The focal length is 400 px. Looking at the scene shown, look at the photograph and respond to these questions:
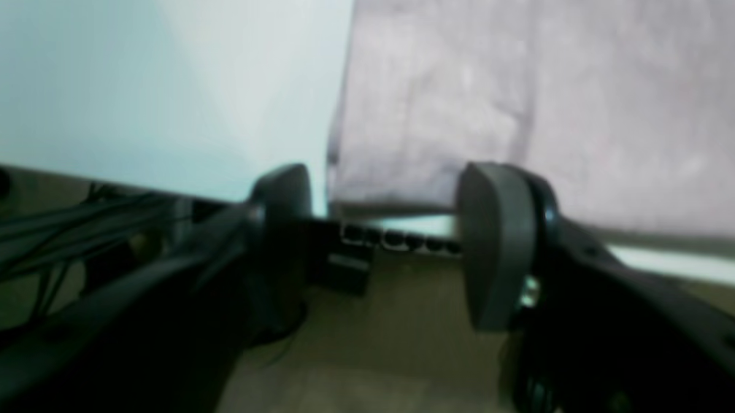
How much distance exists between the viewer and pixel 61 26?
0.403 feet

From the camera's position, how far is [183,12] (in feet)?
0.401

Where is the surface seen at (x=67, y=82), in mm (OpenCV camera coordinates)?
(-91, -37, 126)

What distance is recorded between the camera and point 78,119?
127mm

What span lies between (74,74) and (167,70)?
2.7cm

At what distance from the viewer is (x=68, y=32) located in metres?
0.123

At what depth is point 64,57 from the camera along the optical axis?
0.124 m

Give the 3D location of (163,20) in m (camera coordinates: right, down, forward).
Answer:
(-0.061, -0.056, 0.122)

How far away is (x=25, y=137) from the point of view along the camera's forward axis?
5.03 inches

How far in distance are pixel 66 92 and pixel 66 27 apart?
19 millimetres

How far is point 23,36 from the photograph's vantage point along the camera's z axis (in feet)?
0.404

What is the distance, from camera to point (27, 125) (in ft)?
0.418

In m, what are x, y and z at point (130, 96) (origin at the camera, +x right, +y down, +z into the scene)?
(-0.073, -0.034, 0.127)

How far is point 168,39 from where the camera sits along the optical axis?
12.4 centimetres
